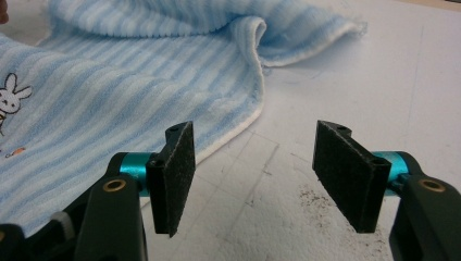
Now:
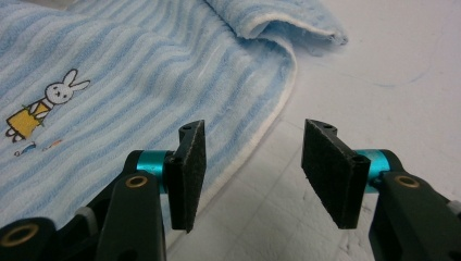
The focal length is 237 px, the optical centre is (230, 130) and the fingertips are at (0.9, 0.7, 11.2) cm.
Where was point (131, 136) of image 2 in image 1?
[83, 149]
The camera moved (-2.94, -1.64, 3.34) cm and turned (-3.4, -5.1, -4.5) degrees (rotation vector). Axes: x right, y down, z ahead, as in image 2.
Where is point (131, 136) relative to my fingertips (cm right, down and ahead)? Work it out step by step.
Same point in image 1: (83, 149)
Lens distortion: small
Corrected for the turn = (83, 149) rotated by (3.4, 5.1, 4.5) degrees = (111, 124)
Disparity in x = 111 - 131 = -20 px
Pixels from centre = 111 - 230 = -119 px
Depth = (focal length * move right - pixels from centre * move ahead) / disparity = (237 * (-2.94) - (-119) * 3.34) / (-20) = (-696.78 - (-397.46)) / (-20) = -299.32 / (-20) = 15.0 cm
Right of the camera = (x - centre x) * depth / focal length = (131 - 230) * 15.0 / 237 = -6.3 cm
Down from the camera = (y - centre y) * depth / focal length = (136 - 130) * 15.0 / 237 = 0.4 cm
Offset = (right, down, depth) - fingertips = (-6.3, 0.4, 15.0) - (0.9, 0.7, 11.2) = (-7.2, -0.3, 3.8) cm
Between the fingers? no
